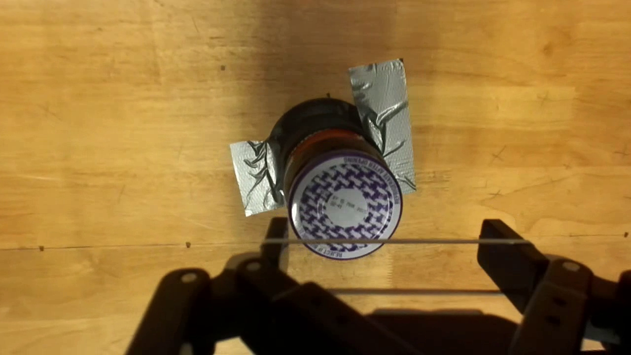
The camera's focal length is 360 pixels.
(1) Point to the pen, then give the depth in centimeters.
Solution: Pen not found
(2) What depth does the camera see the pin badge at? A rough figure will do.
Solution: Pin badge not visible
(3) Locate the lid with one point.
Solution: (345, 205)
